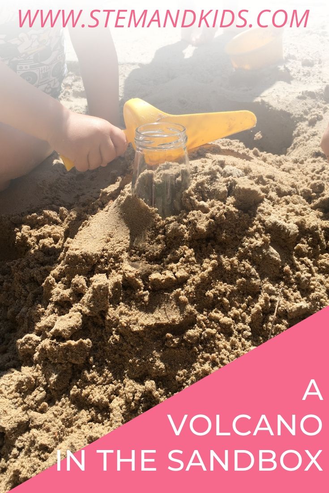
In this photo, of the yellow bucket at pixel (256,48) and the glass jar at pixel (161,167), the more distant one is the yellow bucket.
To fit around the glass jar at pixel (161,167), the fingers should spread 3 in.
